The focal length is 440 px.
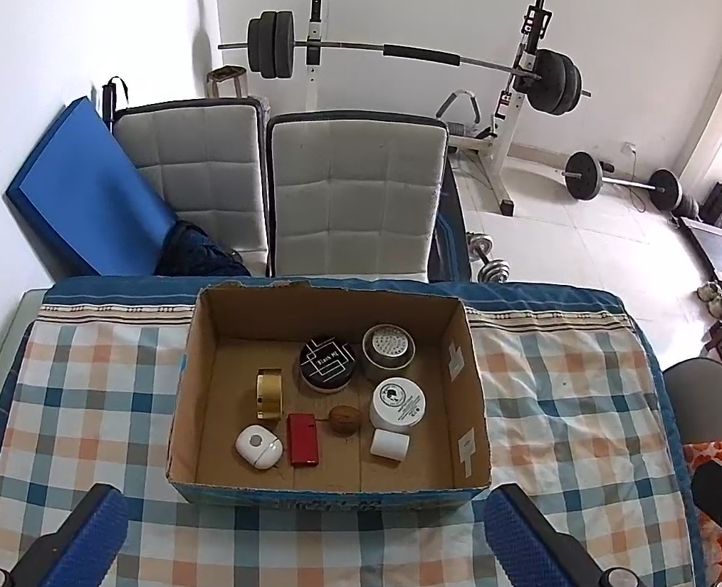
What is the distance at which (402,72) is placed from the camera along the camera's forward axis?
81.54 inches

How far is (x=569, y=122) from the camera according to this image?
2323 millimetres

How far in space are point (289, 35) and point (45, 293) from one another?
1.420 meters

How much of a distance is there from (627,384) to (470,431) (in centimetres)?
34.6

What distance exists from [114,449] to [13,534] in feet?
0.628

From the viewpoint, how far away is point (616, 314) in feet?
2.253

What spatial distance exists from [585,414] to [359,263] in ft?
2.211

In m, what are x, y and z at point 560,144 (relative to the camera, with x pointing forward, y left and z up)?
(2.452, -1.263, 0.961)

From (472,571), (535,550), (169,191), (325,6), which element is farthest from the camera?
(325,6)

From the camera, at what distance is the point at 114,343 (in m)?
0.564

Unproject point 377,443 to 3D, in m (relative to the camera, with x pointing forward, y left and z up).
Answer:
(0.498, -0.021, -0.176)

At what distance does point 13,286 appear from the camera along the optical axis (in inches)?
23.94

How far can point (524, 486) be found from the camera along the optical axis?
19.98 inches

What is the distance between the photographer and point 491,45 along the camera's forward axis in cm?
195.7

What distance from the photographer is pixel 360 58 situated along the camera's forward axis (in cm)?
200.5

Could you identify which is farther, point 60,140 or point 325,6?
point 325,6

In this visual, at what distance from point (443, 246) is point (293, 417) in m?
1.276

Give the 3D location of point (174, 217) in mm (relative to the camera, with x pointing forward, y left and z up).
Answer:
(1044, 470, 207)

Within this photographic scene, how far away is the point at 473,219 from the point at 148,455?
6.026 feet

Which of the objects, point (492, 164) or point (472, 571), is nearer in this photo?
point (472, 571)

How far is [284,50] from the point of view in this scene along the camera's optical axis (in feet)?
5.185

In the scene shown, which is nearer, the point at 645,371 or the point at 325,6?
the point at 645,371

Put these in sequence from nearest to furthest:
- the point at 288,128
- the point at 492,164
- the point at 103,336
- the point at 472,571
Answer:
1. the point at 472,571
2. the point at 103,336
3. the point at 288,128
4. the point at 492,164
